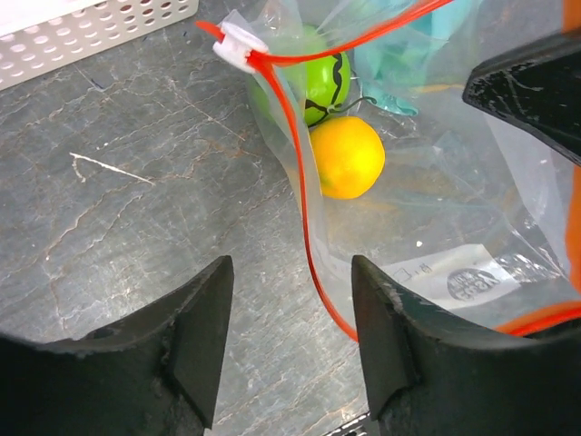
- The bag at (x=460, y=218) left of the gripper?
= No
- my fingertips and the yellow fruit, less than 20 cm apart?
= Yes
- The white basket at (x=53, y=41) - right of the hand or not?
= No
- Robot, how far forward along the tool axis is the white basket from your fingertips (cm)? Just the number.
= 17
- How far to go forward till I'm level with the bag (cm)? Just the number.
= 17
